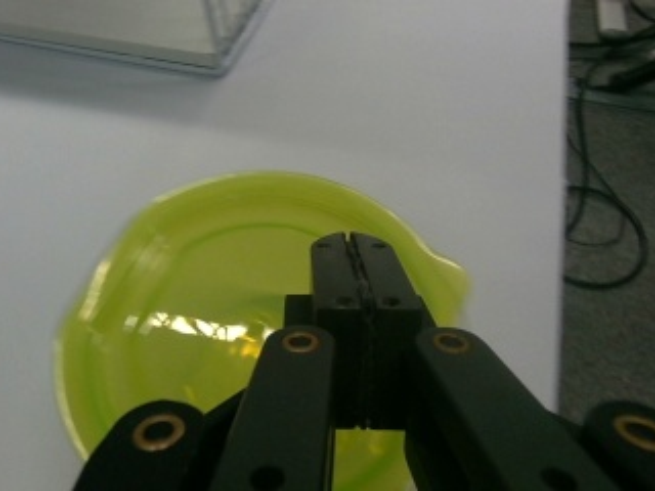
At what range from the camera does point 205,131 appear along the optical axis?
244mm

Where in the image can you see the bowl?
[205, 277]

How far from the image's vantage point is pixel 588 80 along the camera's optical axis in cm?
126.9

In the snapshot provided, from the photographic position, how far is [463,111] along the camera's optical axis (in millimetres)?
252

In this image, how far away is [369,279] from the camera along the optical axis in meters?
0.091

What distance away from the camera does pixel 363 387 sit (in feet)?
0.259

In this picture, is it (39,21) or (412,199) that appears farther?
(39,21)

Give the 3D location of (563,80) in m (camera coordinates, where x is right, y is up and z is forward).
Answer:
(0.140, 0.098, 0.267)

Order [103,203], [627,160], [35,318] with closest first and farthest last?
[35,318], [103,203], [627,160]

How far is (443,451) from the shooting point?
0.062 metres

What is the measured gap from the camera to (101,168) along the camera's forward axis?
231mm

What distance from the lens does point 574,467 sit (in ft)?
0.160

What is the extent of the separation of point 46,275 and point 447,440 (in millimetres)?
201

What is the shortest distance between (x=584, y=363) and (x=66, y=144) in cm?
93.2

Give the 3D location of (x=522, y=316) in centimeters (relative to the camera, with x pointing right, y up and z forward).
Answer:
(8.1, -2.9, 18.8)

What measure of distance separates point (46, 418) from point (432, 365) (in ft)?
0.555

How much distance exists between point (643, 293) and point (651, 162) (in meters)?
0.390

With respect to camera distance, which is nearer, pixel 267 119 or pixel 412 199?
pixel 412 199
